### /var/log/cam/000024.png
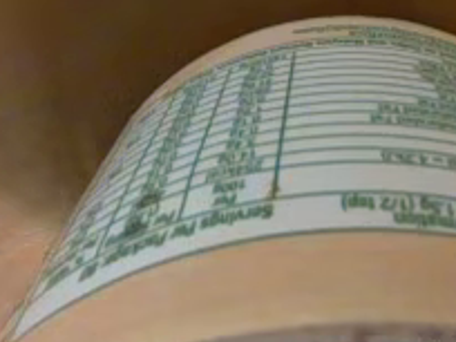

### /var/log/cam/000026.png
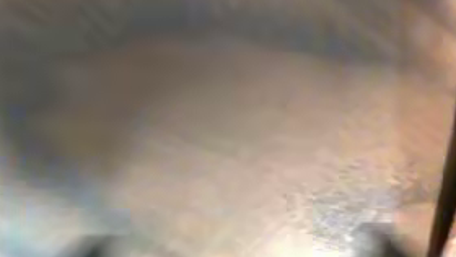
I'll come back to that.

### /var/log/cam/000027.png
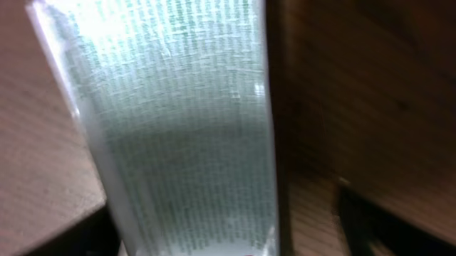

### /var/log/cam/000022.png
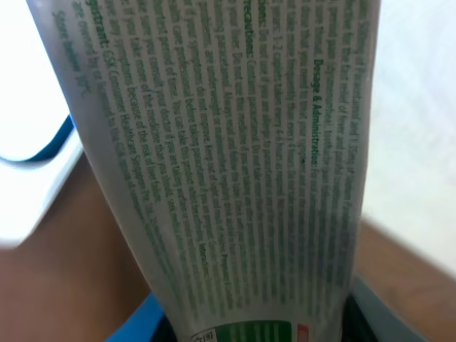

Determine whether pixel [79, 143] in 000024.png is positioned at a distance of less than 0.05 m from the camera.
No.
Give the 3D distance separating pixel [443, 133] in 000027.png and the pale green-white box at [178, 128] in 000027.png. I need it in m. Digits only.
0.100
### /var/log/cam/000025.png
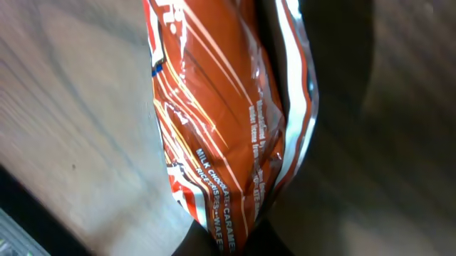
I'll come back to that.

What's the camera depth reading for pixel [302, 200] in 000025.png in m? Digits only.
0.092
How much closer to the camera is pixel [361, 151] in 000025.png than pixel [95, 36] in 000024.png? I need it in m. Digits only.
0.024
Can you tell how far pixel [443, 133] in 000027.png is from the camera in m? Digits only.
0.088
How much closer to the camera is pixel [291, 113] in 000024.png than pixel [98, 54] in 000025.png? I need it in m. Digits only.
0.030
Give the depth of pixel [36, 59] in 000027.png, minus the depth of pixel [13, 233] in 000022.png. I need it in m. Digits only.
-0.118
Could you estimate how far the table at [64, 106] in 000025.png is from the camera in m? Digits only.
0.130
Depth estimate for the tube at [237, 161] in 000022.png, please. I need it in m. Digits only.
0.061
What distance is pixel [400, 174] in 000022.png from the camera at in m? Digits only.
0.299
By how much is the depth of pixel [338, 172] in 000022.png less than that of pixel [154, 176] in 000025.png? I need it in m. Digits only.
0.061
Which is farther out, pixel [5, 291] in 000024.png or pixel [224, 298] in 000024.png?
pixel [5, 291] in 000024.png
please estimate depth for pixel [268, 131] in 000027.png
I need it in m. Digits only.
0.086
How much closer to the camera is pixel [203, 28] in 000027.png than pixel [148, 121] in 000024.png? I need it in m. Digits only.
0.024
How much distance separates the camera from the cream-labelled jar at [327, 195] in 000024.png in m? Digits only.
0.063
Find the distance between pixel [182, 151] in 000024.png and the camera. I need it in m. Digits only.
0.077
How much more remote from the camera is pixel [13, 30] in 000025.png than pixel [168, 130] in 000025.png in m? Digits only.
0.053
